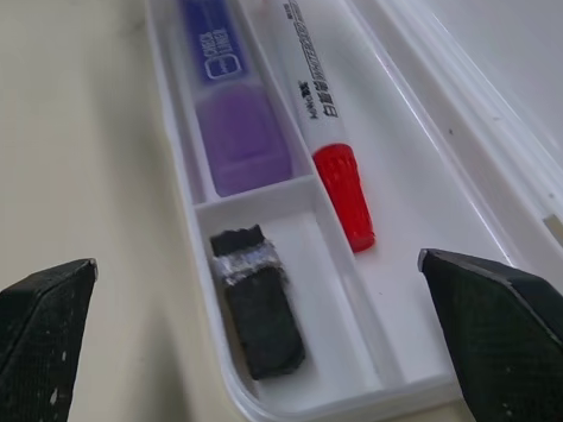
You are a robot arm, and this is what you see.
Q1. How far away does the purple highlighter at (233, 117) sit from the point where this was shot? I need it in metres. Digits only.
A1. 0.16

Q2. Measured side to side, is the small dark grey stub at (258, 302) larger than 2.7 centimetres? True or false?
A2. False

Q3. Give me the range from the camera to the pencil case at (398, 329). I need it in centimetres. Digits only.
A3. 13

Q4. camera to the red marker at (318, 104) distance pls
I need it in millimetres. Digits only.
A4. 160

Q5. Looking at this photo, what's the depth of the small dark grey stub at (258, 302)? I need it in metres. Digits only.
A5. 0.13

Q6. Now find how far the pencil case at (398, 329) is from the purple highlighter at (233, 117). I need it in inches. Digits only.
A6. 3

